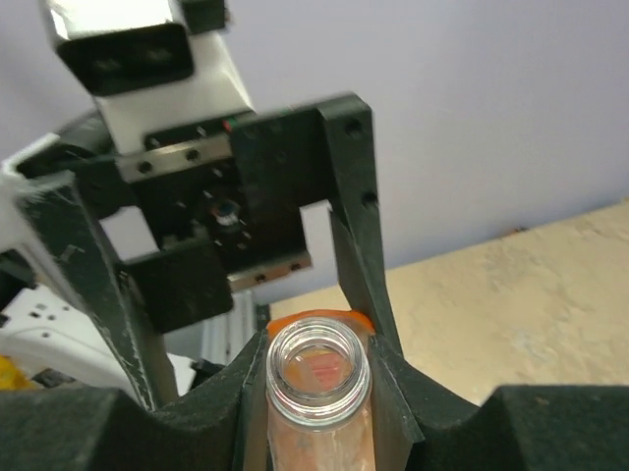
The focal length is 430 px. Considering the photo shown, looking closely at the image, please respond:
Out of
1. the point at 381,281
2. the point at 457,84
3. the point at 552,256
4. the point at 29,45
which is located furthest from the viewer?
the point at 552,256

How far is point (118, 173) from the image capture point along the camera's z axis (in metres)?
0.18

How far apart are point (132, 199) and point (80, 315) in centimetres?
32.4

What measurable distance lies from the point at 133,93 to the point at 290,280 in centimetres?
63.0

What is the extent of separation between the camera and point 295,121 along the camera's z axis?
186mm

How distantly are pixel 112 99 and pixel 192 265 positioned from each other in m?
0.08

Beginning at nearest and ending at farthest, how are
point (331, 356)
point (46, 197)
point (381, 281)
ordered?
point (331, 356)
point (46, 197)
point (381, 281)

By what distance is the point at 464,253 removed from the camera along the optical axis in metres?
0.76

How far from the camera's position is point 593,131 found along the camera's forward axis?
0.70 m

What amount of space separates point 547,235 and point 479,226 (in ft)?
0.39

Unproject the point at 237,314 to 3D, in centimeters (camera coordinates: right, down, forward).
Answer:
(-13.4, 13.8, 75.0)

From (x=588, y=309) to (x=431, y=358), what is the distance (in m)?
0.24

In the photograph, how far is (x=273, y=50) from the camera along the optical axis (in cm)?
57.7

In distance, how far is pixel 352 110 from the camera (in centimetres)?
17.8

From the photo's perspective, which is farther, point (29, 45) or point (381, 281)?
point (29, 45)

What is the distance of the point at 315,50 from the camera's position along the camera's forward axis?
0.58m

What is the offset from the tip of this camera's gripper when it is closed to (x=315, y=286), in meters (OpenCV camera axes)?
(0.001, 0.057, 0.650)

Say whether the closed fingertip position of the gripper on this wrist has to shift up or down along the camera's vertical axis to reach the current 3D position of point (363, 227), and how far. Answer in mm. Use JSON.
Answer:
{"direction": "up", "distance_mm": 41}

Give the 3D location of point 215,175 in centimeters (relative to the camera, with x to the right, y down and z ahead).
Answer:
(-4.6, -2.8, 20.0)

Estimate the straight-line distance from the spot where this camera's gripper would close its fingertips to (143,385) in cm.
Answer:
7.5

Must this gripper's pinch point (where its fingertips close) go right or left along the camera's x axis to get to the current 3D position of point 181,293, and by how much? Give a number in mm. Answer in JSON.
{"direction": "left", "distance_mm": 68}

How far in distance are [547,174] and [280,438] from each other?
29.85 inches

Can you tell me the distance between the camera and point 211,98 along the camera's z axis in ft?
0.60

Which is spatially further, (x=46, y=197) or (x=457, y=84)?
(x=457, y=84)

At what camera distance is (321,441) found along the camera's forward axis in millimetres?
124

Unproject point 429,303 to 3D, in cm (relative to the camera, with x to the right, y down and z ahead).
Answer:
(18.9, 11.2, 69.1)

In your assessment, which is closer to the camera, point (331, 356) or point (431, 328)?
point (331, 356)
